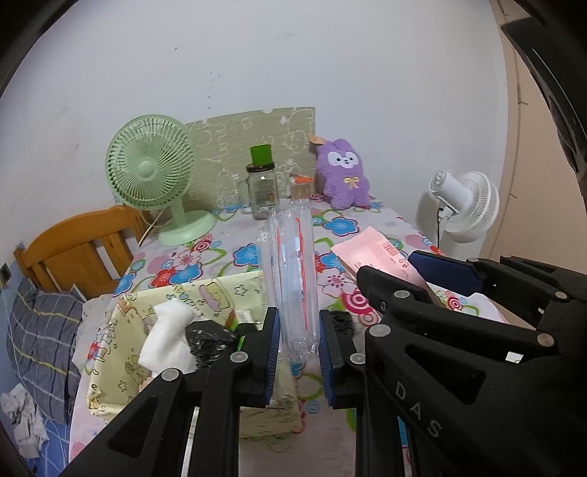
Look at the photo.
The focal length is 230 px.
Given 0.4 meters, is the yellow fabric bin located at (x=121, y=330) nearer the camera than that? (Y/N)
Y.
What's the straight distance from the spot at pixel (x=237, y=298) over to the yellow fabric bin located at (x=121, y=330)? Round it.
The distance from the spot at pixel (x=237, y=298) to the yellow fabric bin located at (x=121, y=330) is 0.15 meters.
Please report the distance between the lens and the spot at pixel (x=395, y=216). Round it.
The depth of the spot at pixel (x=395, y=216) is 0.55 meters.
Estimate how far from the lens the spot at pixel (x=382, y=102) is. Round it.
In camera coordinates, the spot at pixel (x=382, y=102) has a depth of 0.57 meters.
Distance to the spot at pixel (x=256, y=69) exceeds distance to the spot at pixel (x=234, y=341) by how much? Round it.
Relative to the camera, the spot at pixel (x=256, y=69) is deeper than the spot at pixel (x=234, y=341) by 0.24 meters.
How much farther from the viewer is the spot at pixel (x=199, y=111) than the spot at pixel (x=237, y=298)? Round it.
From the camera, the spot at pixel (x=199, y=111) is more distant than the spot at pixel (x=237, y=298) by 0.25 meters.
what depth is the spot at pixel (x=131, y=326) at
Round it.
The spot at pixel (x=131, y=326) is at a depth of 0.22 meters.
